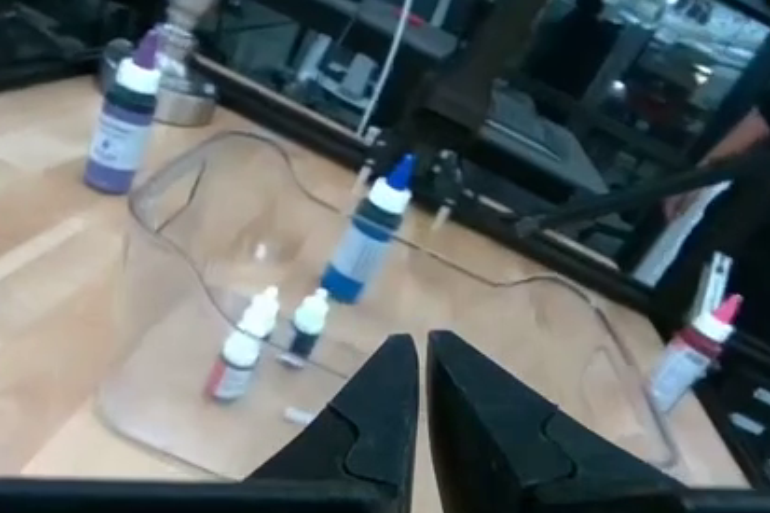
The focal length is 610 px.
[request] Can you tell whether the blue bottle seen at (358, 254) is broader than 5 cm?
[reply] Nope.
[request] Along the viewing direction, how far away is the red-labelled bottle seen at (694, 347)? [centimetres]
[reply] Around 52.3 cm.
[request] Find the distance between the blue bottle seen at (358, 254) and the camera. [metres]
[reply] Roughly 0.450 m.
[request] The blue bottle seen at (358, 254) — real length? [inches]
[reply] Looks like 4.8 in.
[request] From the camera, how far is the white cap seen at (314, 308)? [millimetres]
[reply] Estimated at 357 mm.
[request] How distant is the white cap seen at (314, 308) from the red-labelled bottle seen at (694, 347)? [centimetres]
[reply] Approximately 36.4 cm.
